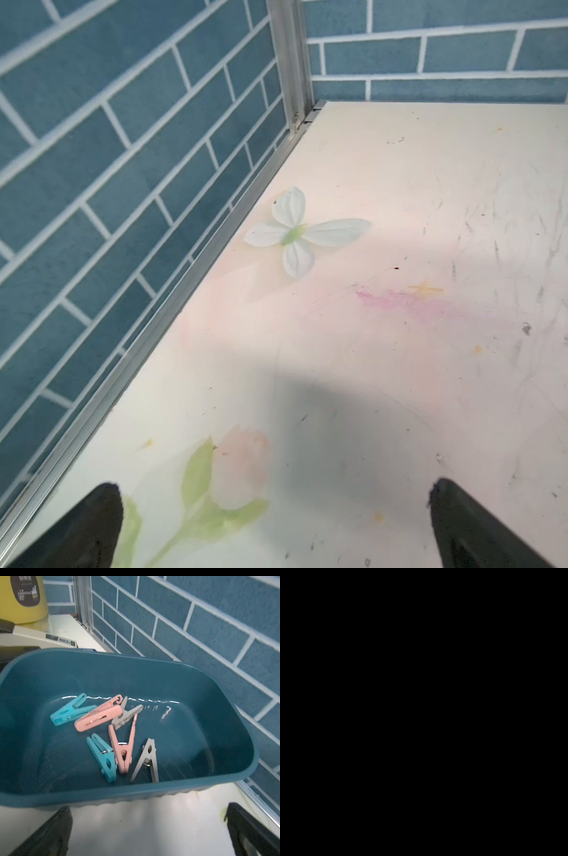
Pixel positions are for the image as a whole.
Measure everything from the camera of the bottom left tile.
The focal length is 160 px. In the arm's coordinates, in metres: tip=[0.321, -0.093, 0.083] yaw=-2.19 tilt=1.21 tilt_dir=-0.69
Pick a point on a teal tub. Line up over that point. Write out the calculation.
Teal tub: pixel (21, 702)
Spot straight below the gripper: (132, 832)
Error right in the image: about -0.123 m
Error up in the image: about 0.092 m
Image right, in the arm's axes = (cos(yaw), sin(yaw)) = (cos(-2.19), sin(-2.19)) = (-0.580, -0.814)
Image up, in the arm's axes = (-sin(yaw), cos(yaw)) = (0.814, -0.580)
Move = error right * image right + error up * image up = -0.123 * (-0.580, -0.814) + 0.092 * (0.814, -0.580) = (0.146, 0.047) m
New position = tip + move = (0.321, -0.093) + (0.146, 0.047) = (0.467, -0.046) m
Length of the move = sqrt(0.146^2 + 0.047^2) = 0.153 m
Already lined up (within 0.02 m)? 0.153 >= 0.02, so no
